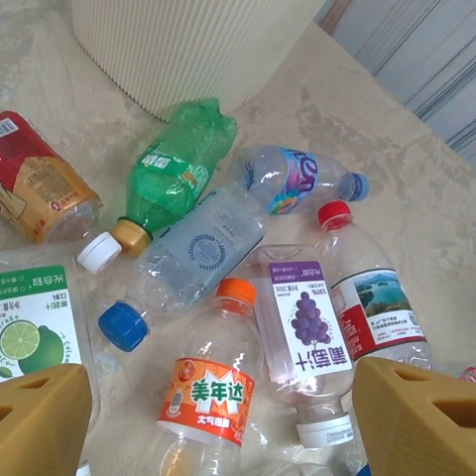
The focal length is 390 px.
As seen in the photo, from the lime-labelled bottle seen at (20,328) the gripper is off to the right.
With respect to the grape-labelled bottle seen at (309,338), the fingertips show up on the left side of the frame.
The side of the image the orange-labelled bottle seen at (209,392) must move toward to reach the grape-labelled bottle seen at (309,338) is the right.
